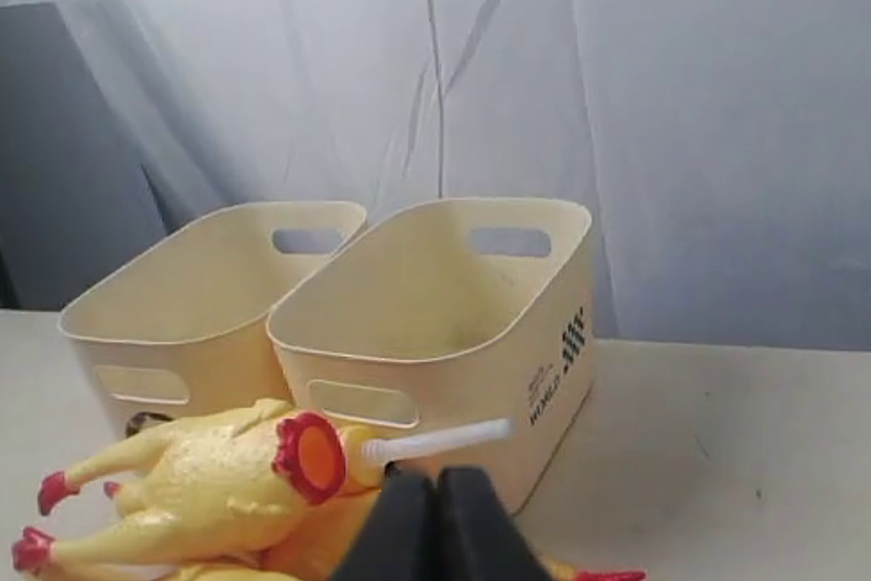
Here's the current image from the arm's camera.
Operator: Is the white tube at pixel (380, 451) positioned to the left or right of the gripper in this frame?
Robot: left
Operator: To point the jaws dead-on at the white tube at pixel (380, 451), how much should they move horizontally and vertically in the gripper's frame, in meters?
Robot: 0.028 m to the left, 0.196 m down
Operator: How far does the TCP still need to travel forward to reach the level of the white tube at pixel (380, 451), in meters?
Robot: 0.356 m
